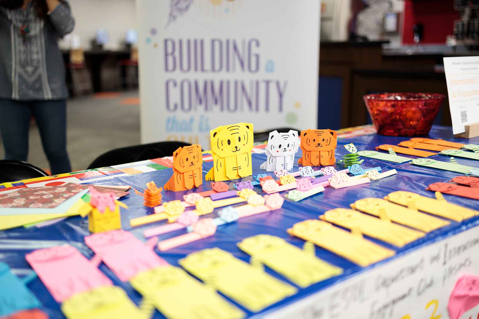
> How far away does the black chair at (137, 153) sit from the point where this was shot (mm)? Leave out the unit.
1980
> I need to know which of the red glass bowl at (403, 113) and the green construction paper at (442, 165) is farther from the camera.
red glass bowl
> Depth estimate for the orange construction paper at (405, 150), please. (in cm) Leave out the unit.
177.5
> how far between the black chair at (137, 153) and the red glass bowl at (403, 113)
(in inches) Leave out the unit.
34.1
